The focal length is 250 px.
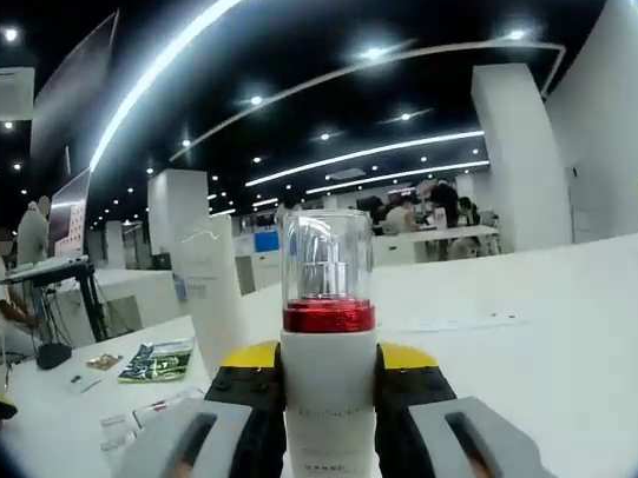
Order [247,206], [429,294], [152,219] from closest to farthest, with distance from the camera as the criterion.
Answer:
1. [429,294]
2. [152,219]
3. [247,206]

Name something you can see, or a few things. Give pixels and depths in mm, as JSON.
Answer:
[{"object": "bottle", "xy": [327, 396], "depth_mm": 88}, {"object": "tall tube", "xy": [210, 296], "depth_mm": 145}]

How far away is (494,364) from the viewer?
0.196 metres

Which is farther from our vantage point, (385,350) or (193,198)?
(193,198)

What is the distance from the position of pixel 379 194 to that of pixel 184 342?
456.3 centimetres

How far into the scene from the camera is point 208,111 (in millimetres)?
2833

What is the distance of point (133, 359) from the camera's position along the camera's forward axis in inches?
11.49

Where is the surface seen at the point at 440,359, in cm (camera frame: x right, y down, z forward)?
(14.2, 14.5, 24.5)

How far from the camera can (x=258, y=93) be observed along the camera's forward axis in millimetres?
2669

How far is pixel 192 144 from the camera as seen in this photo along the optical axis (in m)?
3.529

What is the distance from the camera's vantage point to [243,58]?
1975 millimetres

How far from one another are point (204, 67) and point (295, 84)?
109.2 centimetres

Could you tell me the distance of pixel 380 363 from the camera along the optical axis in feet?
0.311

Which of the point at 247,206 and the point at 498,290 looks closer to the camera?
the point at 498,290

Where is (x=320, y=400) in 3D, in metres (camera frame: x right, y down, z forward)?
(0.000, 0.068, 0.088)

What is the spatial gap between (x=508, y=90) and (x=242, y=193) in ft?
16.188

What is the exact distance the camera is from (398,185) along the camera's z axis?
4.448 meters

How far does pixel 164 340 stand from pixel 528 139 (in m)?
2.910
